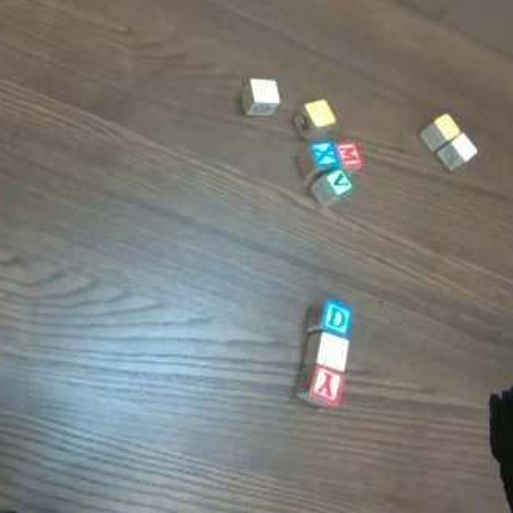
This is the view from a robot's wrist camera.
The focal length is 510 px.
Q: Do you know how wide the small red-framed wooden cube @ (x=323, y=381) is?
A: 40 millimetres
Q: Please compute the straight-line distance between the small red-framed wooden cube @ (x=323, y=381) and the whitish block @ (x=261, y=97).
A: 299 millimetres
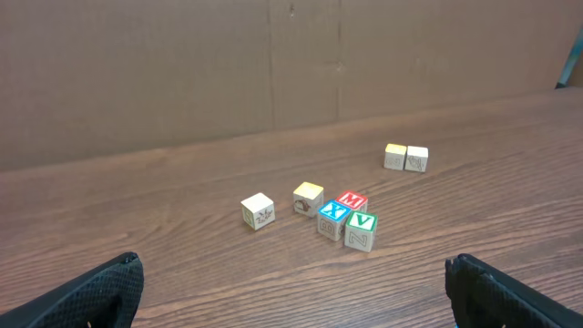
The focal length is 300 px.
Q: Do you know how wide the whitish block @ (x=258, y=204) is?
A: 43 millimetres
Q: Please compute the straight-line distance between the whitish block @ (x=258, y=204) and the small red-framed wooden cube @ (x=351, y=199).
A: 114 millimetres
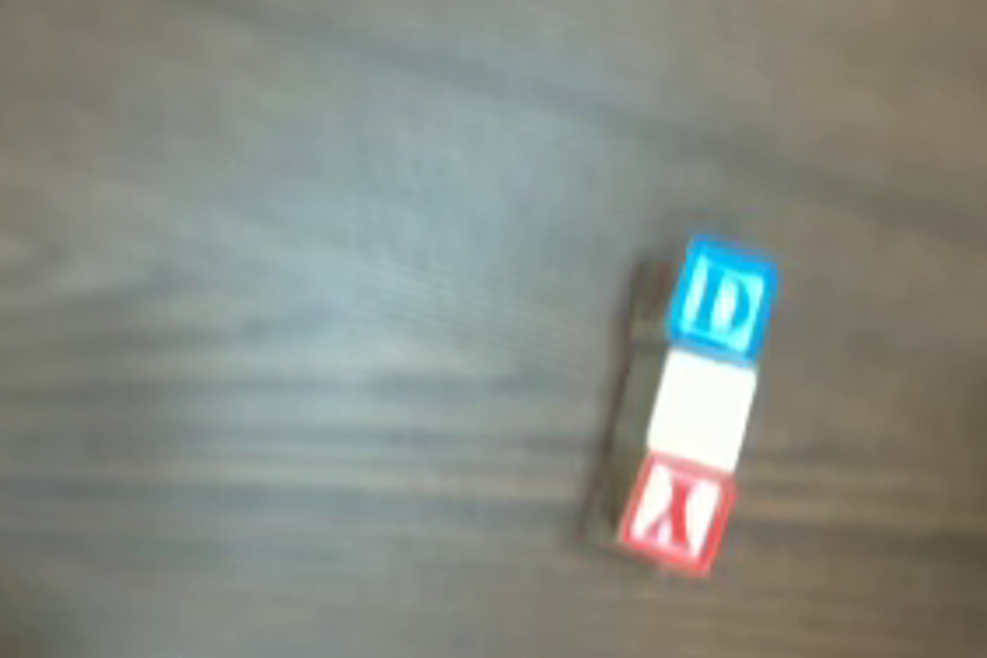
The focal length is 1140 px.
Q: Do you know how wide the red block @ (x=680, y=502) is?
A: 29 millimetres
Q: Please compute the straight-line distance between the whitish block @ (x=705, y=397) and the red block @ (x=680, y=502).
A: 32 millimetres
